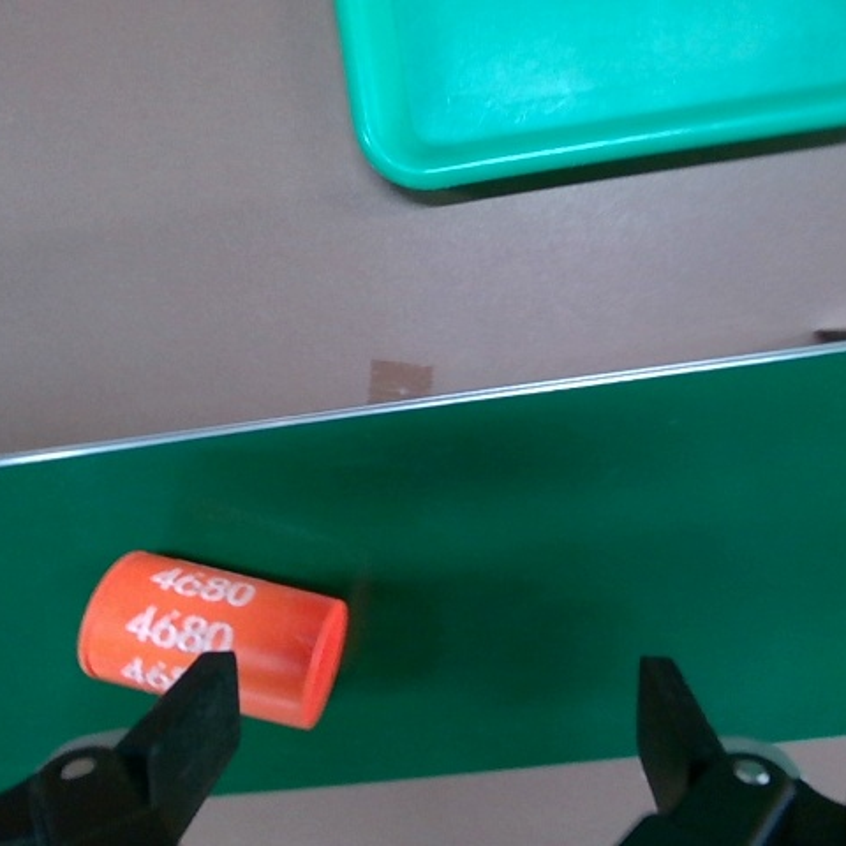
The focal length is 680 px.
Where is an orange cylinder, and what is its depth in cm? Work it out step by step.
Location: (210, 638)
Edges: (86, 607), (338, 668)
Span in pixels = √((338 - 86)² + (668 - 607)²) = 259 px
Real span ≈ 8.8 cm
Depth = focal length · real span / span in pixels = 680 · 8.8 / 259 = 23.1 cm
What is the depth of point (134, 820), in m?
0.09
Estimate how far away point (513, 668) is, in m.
0.26
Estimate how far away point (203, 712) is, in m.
0.13
